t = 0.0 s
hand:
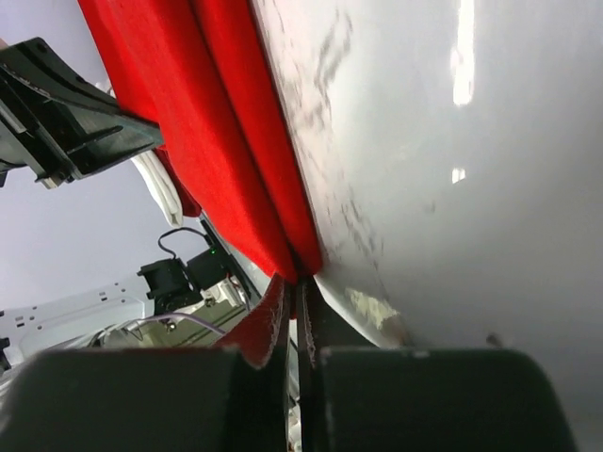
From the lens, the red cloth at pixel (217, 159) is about 11.2cm away.
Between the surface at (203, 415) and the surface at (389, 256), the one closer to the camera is the surface at (203, 415).
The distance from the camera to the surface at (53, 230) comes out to 79.1cm.
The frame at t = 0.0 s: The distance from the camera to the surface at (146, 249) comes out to 93.2cm.
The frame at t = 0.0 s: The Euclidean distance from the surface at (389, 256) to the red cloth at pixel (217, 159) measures 6.1cm.
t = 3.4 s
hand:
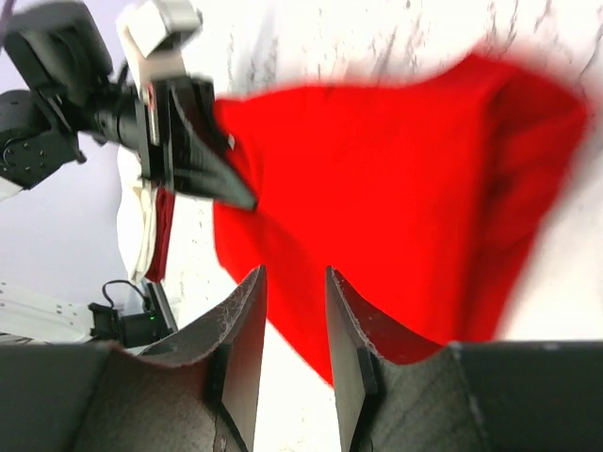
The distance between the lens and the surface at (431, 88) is 19.5cm.
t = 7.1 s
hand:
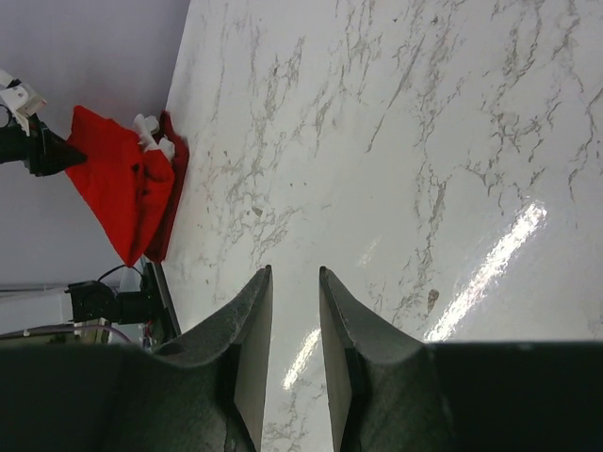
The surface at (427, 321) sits 23.3cm from the camera.
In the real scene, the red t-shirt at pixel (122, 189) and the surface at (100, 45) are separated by 30.5cm, point to point.
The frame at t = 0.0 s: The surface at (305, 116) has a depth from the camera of 8.0cm.
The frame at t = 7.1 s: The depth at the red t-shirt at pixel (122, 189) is 61.7cm.
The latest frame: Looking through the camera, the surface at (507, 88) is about 20.0cm away.
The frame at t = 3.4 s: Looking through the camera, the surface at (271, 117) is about 29.9cm away.
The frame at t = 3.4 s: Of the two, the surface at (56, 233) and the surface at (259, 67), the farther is the surface at (56, 233).
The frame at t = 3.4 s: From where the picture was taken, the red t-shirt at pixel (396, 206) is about 20.9cm away.
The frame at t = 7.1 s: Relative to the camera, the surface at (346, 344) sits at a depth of 7.7cm.
